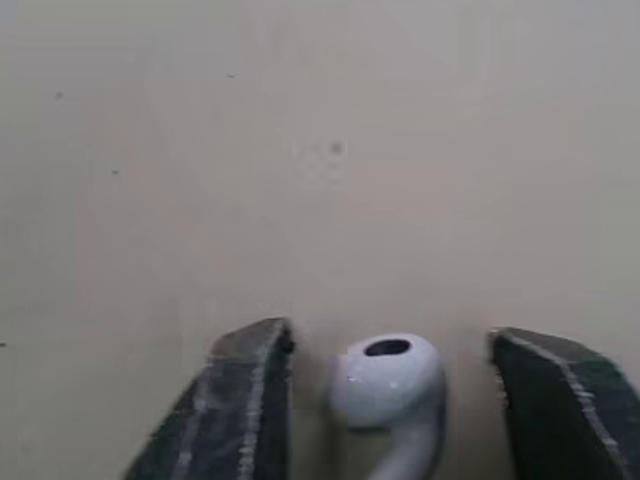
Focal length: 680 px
- Give the depth of the surface at (x=36, y=443) relative to the camera.
- 10.0 centimetres
- The surface at (x=386, y=455) or the surface at (x=356, y=236): which one is nearer the camera?
- The surface at (x=386, y=455)
- Is the surface at (x=434, y=265) more than 20 centimetres from where the picture was taken? Return a boolean.
- False
- How far off is the surface at (x=276, y=326) from whoever took this picture?
- 8.8 centimetres
- How much distance lies between the surface at (x=351, y=138) and the surface at (x=36, y=443), point to point?
- 7.7 centimetres
- Need depth of the surface at (x=258, y=276) from the camera.
- 11.7 centimetres
- Does the surface at (x=351, y=138) lie beyond 30 centimetres of the camera? Return a boolean.
- False
